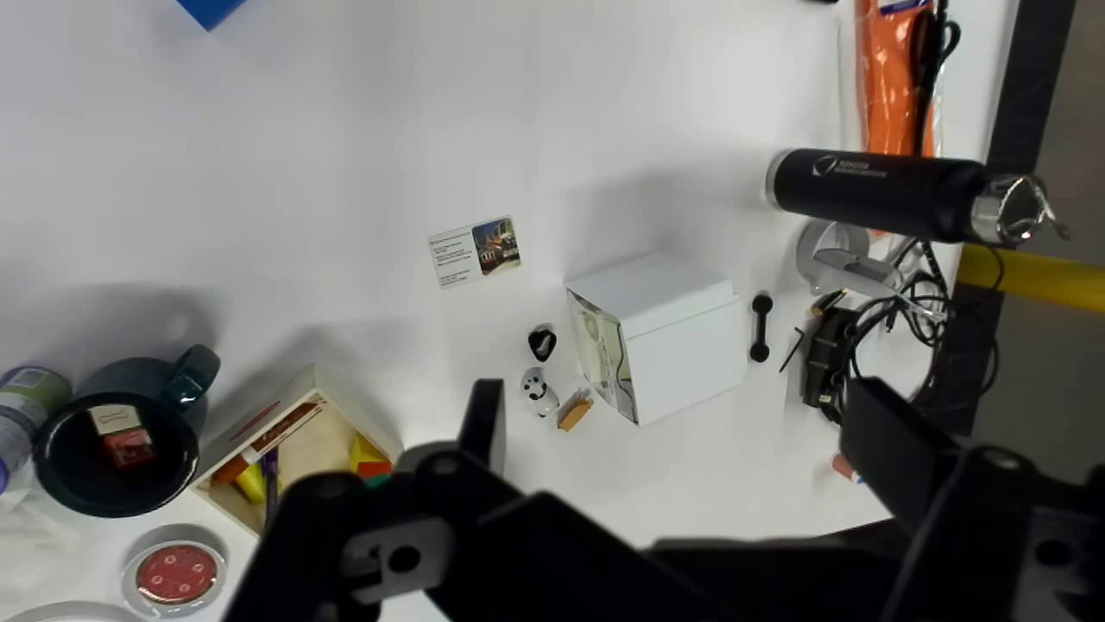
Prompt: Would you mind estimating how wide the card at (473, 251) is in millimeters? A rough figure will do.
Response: 53

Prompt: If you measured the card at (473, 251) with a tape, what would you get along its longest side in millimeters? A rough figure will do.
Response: 84

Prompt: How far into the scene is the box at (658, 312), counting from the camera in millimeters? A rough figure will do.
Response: 546

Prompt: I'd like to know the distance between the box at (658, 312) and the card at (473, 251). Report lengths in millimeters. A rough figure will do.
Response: 191

